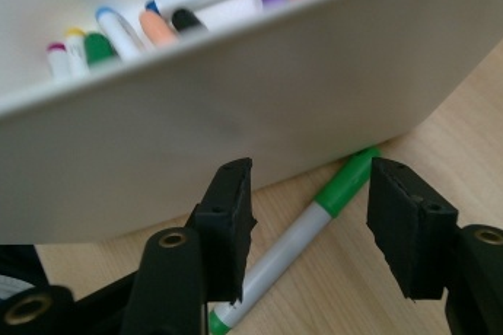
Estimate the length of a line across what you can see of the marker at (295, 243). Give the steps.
Real span ≈ 1.3 cm
Edge pixels: (285, 233), (302, 249)
Span in pixels = √((302 - 285)² + (249 - 233)²) = 23 px
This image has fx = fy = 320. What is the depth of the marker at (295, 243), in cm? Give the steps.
Distance from the camera = focal length × real span / span in pixels = 320 × 1.3 / 23 = 18.1 cm
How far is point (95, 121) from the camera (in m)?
0.065
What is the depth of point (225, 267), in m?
0.073
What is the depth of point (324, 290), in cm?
17.6
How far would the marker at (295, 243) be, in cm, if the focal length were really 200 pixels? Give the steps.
Distance from the camera = focal length × real span / span in pixels = 200 × 1.3 / 23 = 11.3 cm
